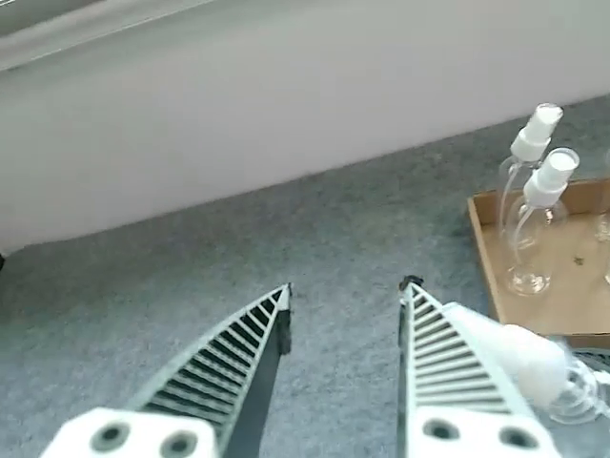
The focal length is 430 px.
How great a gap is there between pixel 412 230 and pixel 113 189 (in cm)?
38.0

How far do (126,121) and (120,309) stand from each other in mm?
215

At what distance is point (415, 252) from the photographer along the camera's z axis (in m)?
0.432

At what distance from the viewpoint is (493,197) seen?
403 mm

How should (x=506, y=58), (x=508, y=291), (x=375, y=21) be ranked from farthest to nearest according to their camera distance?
1. (x=506, y=58)
2. (x=375, y=21)
3. (x=508, y=291)

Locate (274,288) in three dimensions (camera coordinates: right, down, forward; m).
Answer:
(-0.031, 0.063, 0.449)

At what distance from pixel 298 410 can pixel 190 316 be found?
0.164 meters

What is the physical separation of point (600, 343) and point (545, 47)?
1.129 feet

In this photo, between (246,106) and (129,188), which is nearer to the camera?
(246,106)

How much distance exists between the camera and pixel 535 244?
0.398 m

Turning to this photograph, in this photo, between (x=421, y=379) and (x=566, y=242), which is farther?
(x=566, y=242)

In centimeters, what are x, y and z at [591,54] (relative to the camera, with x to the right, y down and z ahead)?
(33.0, -19.9, 49.3)

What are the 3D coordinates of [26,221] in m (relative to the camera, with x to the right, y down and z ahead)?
(-0.377, -0.008, 0.585)

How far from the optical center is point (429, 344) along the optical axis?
0.100 metres

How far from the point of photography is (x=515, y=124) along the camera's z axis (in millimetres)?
520

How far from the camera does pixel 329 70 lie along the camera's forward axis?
47.8cm

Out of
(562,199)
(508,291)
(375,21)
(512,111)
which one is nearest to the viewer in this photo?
(508,291)

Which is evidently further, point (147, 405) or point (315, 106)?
point (315, 106)

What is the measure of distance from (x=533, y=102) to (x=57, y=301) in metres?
0.632

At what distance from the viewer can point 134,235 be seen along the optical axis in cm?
57.7

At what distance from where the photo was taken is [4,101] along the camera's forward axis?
46.6 cm

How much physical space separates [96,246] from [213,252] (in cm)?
18.6

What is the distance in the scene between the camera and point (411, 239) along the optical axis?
0.443 metres
